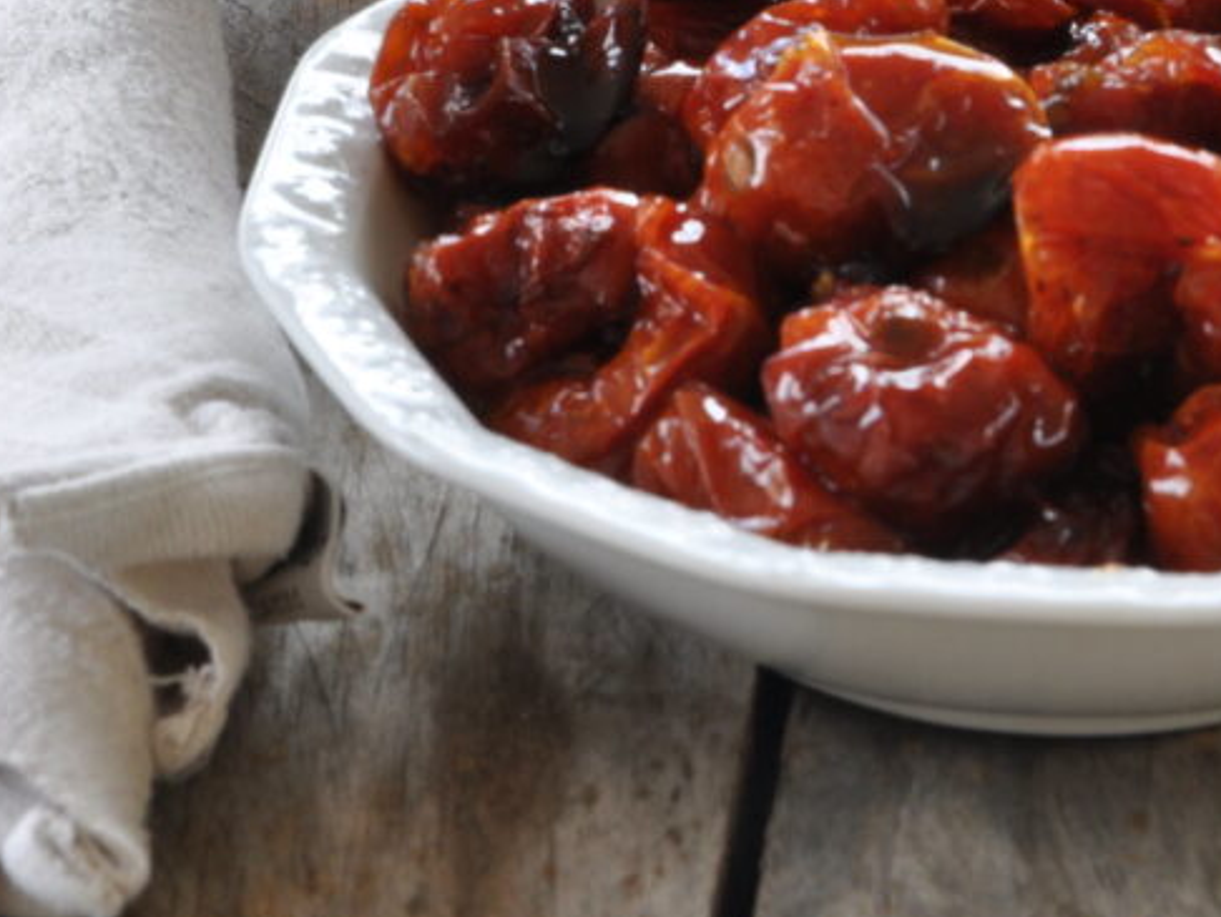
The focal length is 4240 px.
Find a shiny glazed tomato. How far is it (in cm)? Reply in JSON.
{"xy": [918, 408], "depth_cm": 40.7}
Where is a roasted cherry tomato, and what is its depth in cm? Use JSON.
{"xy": [870, 149], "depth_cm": 43.0}
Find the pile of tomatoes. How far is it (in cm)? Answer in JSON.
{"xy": [1043, 219], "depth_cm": 41.9}
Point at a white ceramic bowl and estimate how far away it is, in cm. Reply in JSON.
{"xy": [1136, 619], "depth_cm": 38.7}
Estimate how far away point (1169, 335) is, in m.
0.425
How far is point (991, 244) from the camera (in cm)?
43.5
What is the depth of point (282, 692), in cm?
44.4
